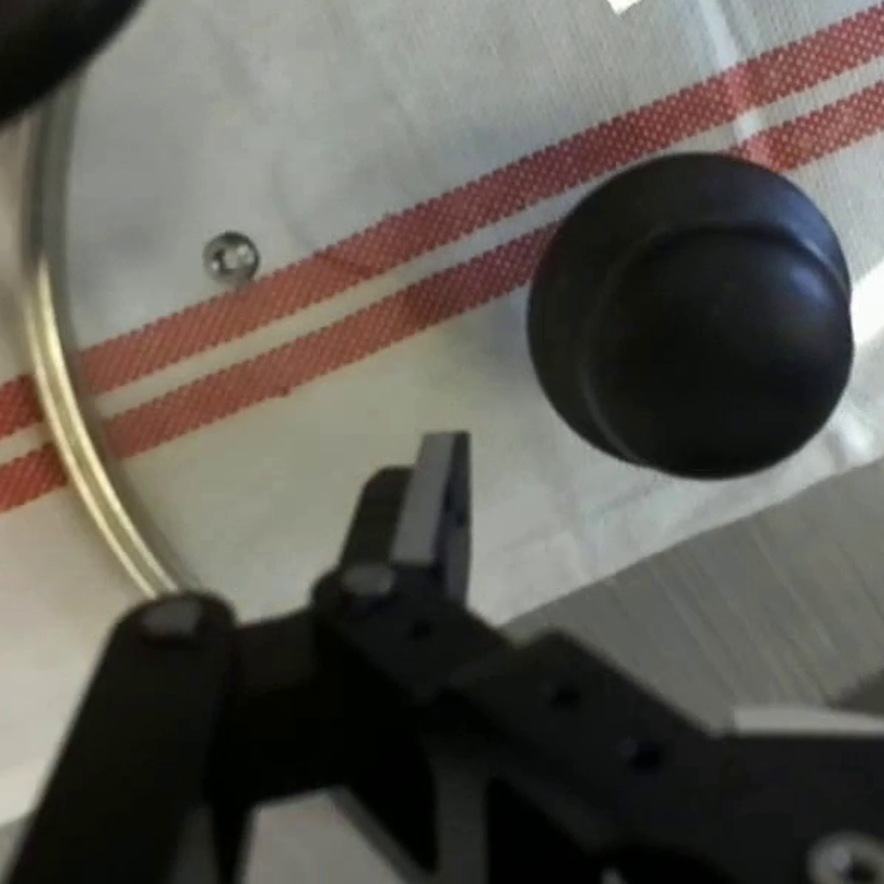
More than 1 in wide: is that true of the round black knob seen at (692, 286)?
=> yes
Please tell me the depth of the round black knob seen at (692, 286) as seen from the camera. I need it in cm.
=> ~17.1 cm
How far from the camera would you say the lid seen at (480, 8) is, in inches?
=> ~8.2 in
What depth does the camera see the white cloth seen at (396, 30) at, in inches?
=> ~8.2 in
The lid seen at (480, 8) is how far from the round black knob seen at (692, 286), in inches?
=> ~3.0 in
